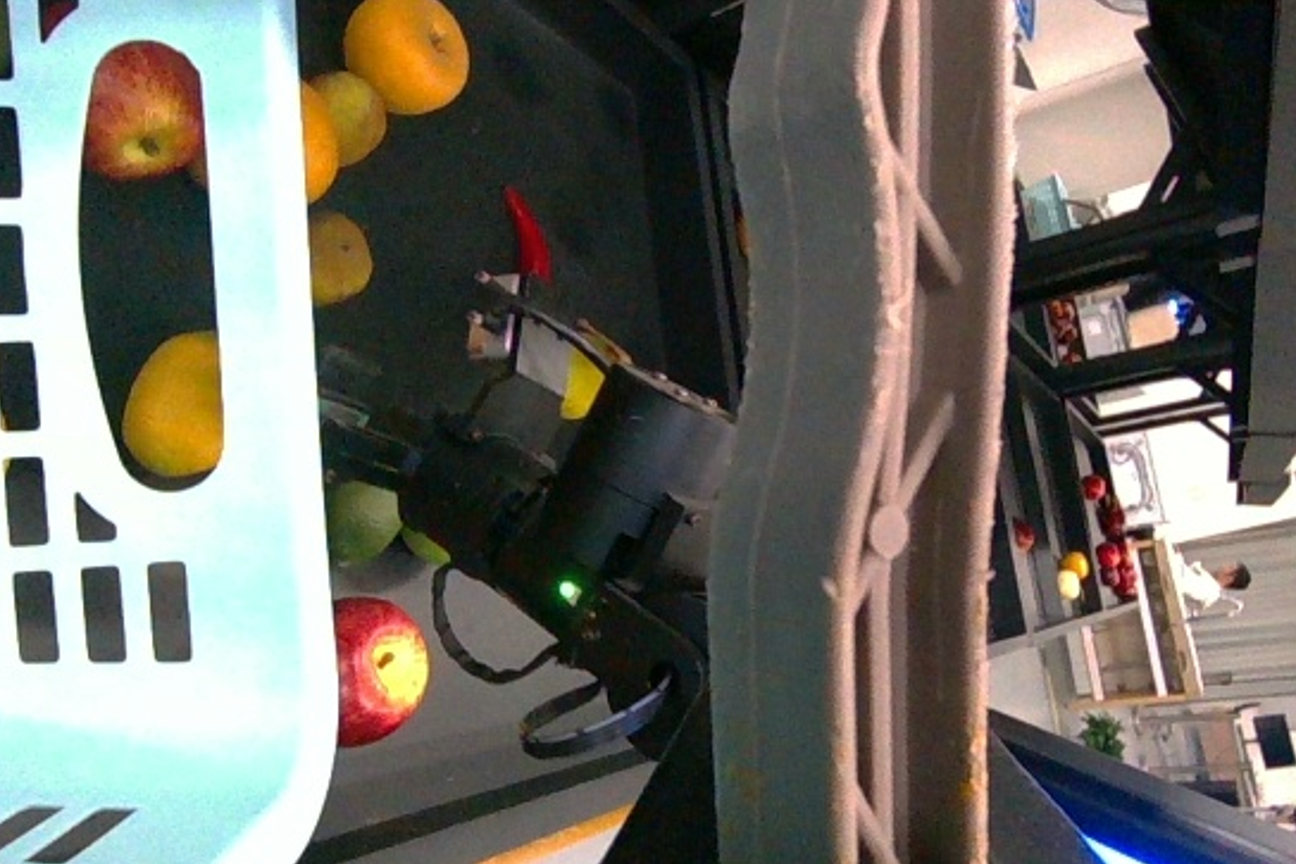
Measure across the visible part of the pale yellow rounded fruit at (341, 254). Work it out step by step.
Physical size ≈ 5.2 cm
Endpoints: (341, 215), (341, 301)
Size in pixels = 301 - 215 = 86 px
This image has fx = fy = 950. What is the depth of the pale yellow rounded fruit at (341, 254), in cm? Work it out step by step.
Depth = focal length * physical size / size in pixels = 950 * 5.2 / 86 = 57.4 cm
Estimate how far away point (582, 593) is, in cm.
33.3
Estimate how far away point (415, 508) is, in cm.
39.5
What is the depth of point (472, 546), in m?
0.375
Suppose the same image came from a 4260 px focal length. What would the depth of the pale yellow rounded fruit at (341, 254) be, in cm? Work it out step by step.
Depth = focal length * physical size / size in pixels = 4260 * 5.2 / 86 = 257.6 cm
